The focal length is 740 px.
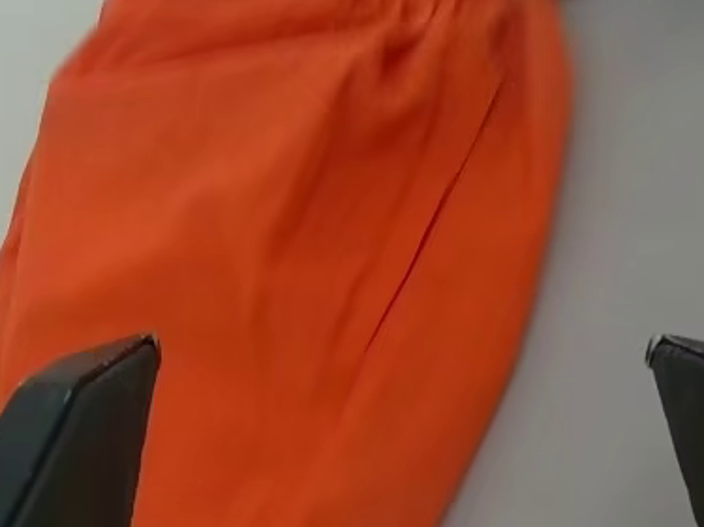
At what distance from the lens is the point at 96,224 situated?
12.84 inches

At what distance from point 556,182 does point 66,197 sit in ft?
0.699

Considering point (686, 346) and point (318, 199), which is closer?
point (686, 346)

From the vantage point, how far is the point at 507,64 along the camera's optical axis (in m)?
0.305

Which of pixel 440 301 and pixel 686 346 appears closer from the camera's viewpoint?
pixel 686 346

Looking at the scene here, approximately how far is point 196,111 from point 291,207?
0.071m

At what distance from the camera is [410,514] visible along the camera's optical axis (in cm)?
23.0

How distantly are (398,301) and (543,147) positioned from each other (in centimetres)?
7.9

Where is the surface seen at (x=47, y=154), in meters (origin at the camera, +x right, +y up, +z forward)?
(-0.143, 0.051, 0.349)

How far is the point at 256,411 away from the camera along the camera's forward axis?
0.267 meters

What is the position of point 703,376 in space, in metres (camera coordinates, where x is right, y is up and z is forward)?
(0.044, -0.014, 0.092)

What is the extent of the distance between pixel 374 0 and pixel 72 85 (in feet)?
0.489

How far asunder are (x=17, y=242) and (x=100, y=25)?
11.5cm

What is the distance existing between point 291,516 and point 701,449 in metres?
0.178

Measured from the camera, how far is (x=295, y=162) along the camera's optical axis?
0.297 m

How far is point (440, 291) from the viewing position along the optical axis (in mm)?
263

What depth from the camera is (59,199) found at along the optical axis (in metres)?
0.338

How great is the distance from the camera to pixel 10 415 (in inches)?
2.76

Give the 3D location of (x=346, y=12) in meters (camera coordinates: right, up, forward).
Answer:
(-0.003, 0.110, 0.334)

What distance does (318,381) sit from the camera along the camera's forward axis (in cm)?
26.6
